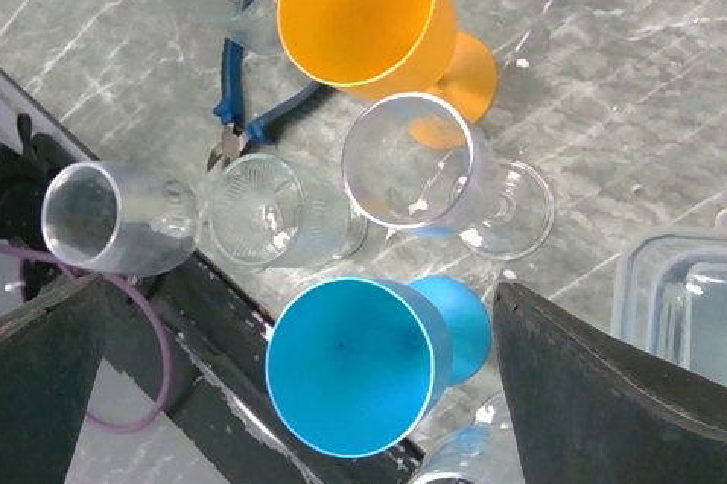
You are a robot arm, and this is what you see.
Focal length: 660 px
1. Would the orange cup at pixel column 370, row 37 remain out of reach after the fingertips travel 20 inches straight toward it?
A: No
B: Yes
A
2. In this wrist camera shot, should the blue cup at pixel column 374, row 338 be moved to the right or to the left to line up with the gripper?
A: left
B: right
A
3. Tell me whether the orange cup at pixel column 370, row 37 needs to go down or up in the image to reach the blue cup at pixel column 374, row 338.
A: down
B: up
A
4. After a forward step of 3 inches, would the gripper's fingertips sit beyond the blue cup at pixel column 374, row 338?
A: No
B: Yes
A
